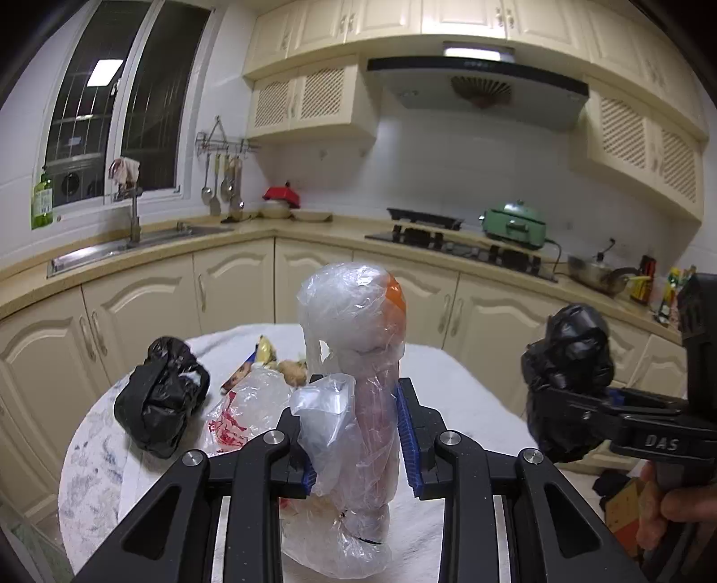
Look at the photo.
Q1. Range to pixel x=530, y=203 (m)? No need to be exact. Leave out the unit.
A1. 1.2

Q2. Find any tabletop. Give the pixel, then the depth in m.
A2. x=456, y=386, 0.4 meters

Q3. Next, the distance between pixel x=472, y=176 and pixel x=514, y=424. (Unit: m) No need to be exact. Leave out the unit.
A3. 1.4

